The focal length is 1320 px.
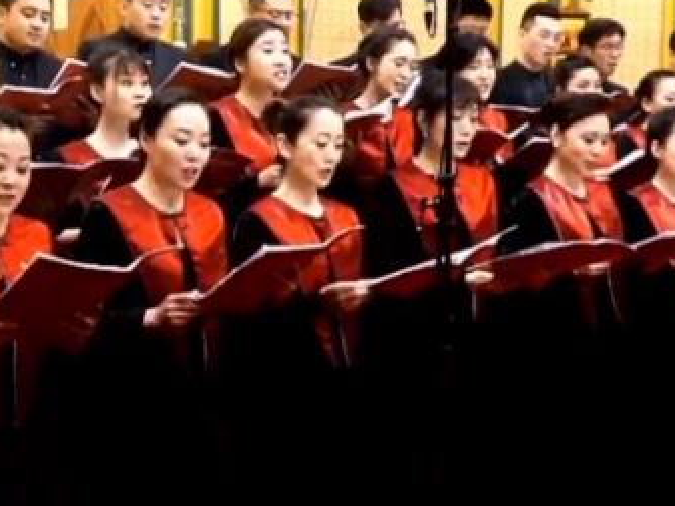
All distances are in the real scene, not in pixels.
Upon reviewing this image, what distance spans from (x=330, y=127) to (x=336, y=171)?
51cm

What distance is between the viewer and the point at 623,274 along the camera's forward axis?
3880 mm

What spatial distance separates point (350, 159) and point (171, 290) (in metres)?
0.92

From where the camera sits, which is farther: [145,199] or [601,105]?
[601,105]

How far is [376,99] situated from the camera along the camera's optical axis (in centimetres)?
409

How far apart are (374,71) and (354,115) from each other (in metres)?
0.65

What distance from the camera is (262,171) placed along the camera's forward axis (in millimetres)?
3601

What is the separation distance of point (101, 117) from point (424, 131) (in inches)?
33.7

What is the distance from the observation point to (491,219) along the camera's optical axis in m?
3.68

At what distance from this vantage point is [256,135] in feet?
12.6

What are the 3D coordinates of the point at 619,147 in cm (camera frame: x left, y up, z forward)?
(-101, 38, 477)

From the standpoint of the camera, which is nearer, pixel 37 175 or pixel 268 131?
pixel 37 175

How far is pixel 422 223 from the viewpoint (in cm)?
346

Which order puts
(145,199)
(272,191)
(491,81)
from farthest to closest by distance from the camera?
(491,81) → (272,191) → (145,199)

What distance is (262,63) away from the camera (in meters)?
3.83

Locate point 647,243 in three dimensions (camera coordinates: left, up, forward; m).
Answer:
(-0.81, 0.02, 3.49)

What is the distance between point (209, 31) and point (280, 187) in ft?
17.3

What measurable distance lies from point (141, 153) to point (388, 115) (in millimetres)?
756

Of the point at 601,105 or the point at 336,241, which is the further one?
the point at 601,105

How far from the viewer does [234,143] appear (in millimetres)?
3792

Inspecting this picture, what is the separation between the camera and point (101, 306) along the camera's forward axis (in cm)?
257

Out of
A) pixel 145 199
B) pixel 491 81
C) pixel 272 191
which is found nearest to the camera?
pixel 145 199

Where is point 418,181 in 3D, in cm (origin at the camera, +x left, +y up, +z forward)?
(-21, 19, 351)
